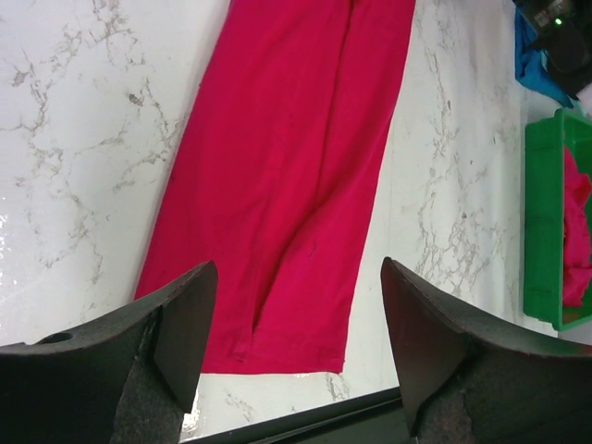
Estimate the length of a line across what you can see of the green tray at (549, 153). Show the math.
Actual span ≈ 36.0 cm
Opposite edges: (557, 111), (557, 329)
Span in the image = 329 - 111 = 218 px
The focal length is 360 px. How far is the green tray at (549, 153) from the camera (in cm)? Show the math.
Depth = focal length · actual span / span in the image = 360 · 36.0 / 218 = 59.4 cm
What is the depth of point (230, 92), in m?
0.319
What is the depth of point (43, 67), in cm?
25.0
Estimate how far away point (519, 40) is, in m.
0.618
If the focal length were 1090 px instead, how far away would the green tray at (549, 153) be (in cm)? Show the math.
Depth = focal length · actual span / span in the image = 1090 · 36.0 / 218 = 180.0 cm
